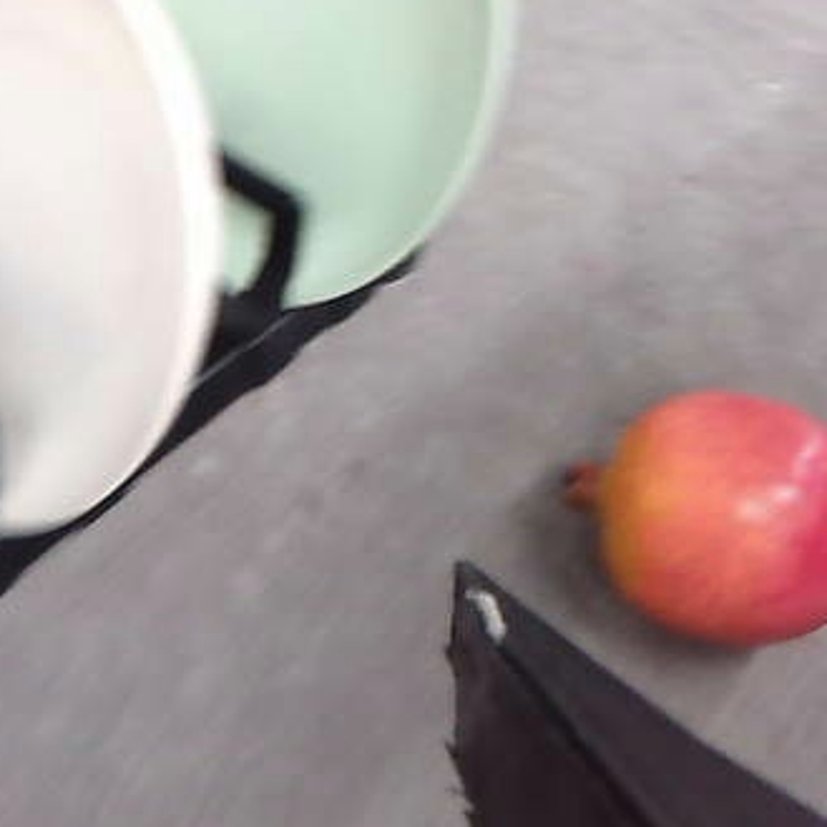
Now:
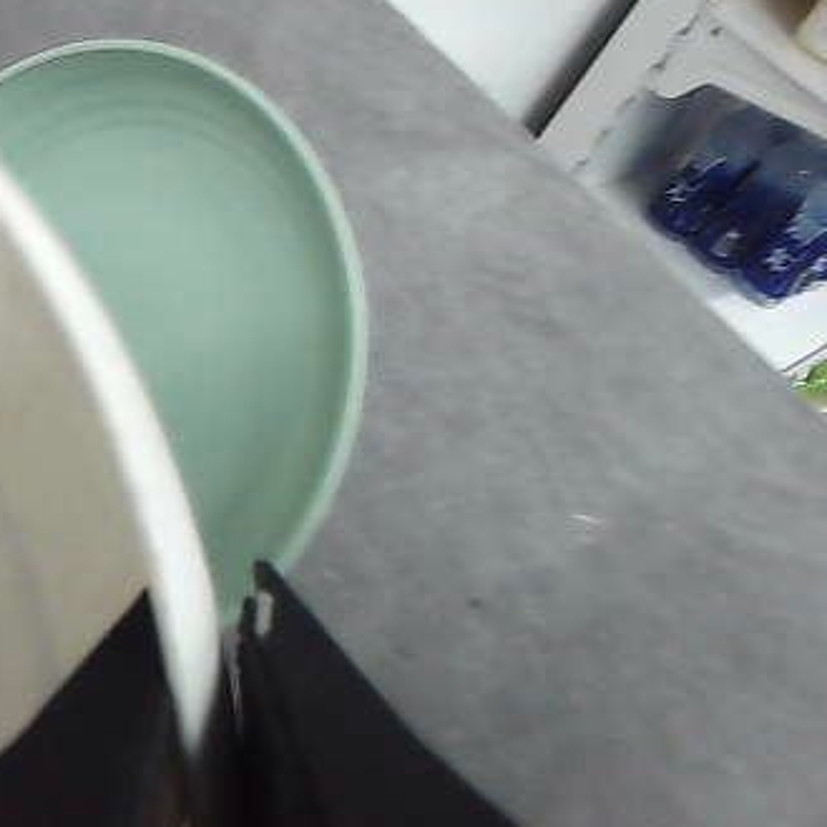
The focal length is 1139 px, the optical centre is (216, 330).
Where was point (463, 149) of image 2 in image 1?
out of view
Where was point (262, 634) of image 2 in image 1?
on the gripper
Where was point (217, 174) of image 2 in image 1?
out of view
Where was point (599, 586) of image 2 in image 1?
[805, 133]
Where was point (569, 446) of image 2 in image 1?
[738, 38]
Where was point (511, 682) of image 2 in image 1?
[745, 223]
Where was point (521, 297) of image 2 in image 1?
out of view
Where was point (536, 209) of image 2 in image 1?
out of view
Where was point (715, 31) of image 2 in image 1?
out of view
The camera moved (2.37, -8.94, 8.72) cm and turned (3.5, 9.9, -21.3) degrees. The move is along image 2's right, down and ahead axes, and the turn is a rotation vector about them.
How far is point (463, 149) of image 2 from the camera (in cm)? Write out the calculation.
Match in image 1: out of view, so can't triangulate
Depth ≈ 79.2 cm
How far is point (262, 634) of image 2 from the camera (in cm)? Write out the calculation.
Match in image 1: it moves with the camera, so can't triangulate
Depth ≈ 10.7 cm
